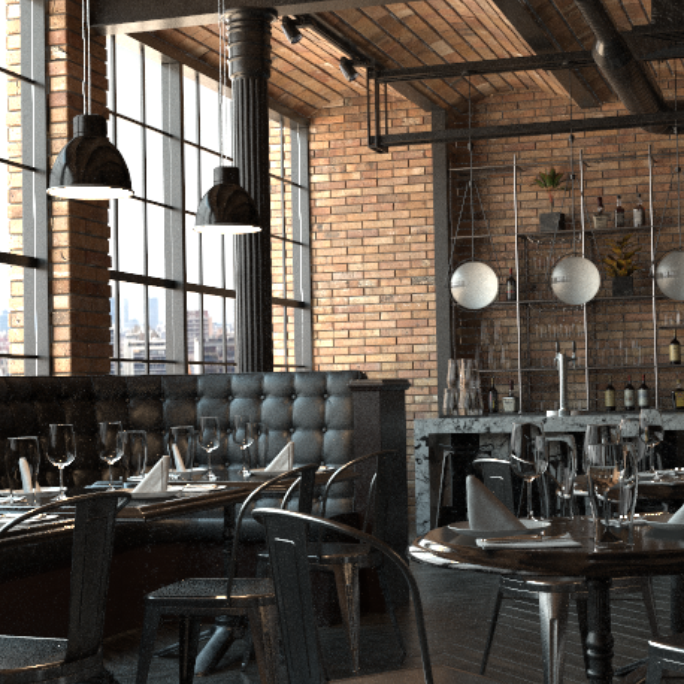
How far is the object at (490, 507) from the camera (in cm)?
297.9
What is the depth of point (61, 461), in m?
4.270
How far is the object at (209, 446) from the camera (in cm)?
538.3
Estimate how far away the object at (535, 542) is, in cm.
276.7
